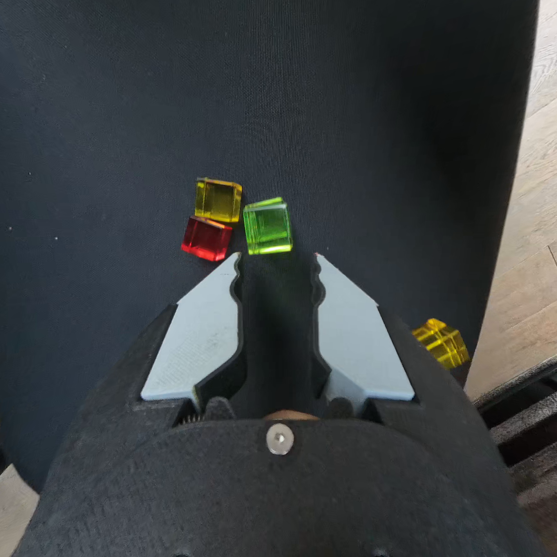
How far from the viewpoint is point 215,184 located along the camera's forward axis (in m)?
0.156

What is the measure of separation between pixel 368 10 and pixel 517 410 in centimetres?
105.9

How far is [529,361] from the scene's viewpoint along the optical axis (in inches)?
28.35

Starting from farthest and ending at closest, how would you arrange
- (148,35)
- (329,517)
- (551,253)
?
(551,253), (148,35), (329,517)

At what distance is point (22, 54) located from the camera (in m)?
0.155

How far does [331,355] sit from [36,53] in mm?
260

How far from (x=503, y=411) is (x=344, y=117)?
1.009 metres

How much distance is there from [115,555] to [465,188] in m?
0.234

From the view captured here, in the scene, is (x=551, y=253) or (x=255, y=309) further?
(x=551, y=253)

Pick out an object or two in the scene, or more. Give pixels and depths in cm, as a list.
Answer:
- red cube (206,238): 16.2 cm
- green cube (267,226): 13.6 cm
- black chair seat (361,121): 15.6 cm
- yellow cube (218,200): 16.2 cm

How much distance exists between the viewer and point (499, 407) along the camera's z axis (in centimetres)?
72.0

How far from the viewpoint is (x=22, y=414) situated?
0.217 metres

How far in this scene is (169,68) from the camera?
0.500 ft

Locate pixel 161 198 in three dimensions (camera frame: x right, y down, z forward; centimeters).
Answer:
(-8.7, -6.0, 17.4)

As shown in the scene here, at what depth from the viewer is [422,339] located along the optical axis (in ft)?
0.567

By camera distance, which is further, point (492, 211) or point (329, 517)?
point (492, 211)

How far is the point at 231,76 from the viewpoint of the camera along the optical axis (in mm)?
152

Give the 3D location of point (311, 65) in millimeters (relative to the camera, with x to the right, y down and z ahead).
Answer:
(21, -136, 149)
